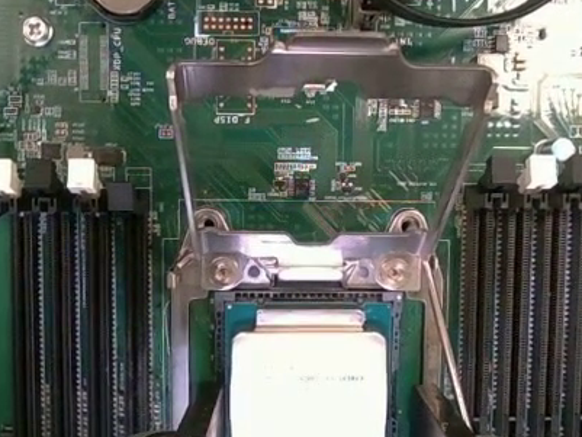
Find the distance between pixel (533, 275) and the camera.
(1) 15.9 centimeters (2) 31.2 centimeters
(1) 15.9 centimeters
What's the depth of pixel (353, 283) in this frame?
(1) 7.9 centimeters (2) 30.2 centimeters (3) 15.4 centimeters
(3) 15.4 centimeters
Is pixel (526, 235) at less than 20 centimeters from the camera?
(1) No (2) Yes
(2) Yes
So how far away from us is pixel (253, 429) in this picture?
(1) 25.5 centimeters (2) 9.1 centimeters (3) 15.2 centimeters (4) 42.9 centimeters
(3) 15.2 centimeters
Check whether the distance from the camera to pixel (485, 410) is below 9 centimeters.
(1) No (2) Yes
(1) No
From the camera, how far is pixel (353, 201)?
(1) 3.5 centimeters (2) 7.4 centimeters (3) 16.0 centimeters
(3) 16.0 centimeters
